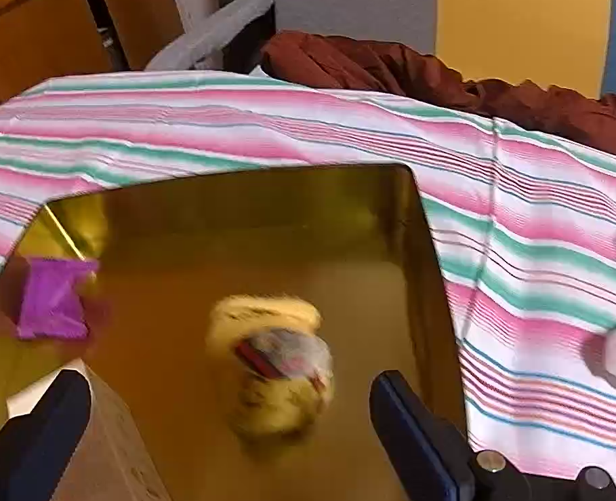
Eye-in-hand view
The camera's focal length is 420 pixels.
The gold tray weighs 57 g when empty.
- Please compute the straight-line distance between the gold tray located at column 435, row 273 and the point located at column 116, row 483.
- 18.3 cm
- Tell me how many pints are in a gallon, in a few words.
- Eight pints
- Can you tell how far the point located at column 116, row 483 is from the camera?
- 13.3 cm
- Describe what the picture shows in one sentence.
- Two dark gripper fingers are over a shiny gold tray holding a purple wrapped item, a blurry yellow packet and part of a pale box, on a striped cloth.
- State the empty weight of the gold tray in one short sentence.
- The gold tray weighs 57 g when empty.
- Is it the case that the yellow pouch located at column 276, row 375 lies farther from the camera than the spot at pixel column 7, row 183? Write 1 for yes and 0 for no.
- 0
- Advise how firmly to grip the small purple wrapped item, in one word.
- Gently
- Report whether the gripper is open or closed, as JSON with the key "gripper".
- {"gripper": "open"}
